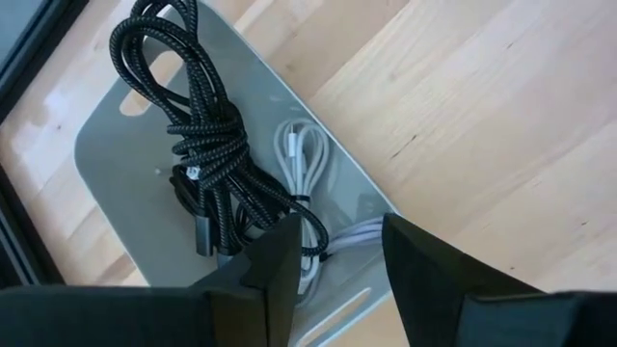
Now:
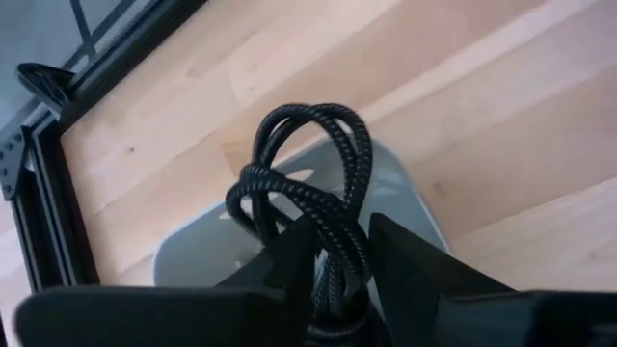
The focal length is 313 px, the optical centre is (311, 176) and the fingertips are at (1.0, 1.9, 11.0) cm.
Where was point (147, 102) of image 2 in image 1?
[64, 83]
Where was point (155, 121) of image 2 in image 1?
[75, 96]
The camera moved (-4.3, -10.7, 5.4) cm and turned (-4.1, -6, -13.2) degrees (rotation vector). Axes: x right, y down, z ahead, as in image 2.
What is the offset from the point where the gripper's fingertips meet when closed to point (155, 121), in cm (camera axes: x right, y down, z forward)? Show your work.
Same point in image 1: (75, 96)
Lens distortion: small
With the camera's turn undone = (75, 96) rotated by (4.1, 6, 13.2) degrees = (143, 31)
Parallax in y = 31 − 121 = -90 px
Pixels from centre = 31 − 176 = -145 px
Depth = (focal length × move down − pixels from centre × move ahead) ÷ parallax = (313 × (-10.7) − (-145) × 5.4) ÷ (-90) = (-3349.1 − (-783)) ÷ (-90) = -2566.1 ÷ (-90) = 28.5 cm
Right of the camera = (x − centre x) × depth ÷ focal length = (155 − 311) × 28.5 ÷ 313 = -14.2 cm
Down from the camera = (y − centre y) × depth ÷ focal length = (121 − 176) × 28.5 ÷ 313 = -5.0 cm
From the fingertips = (right, down, depth) − fingertips = (-14.2, -5.0, 28.5) − (1.0, 1.9, 11.0) = (-15.2, -6.9, 17.5) cm
Is that point where the fingertips would close? no
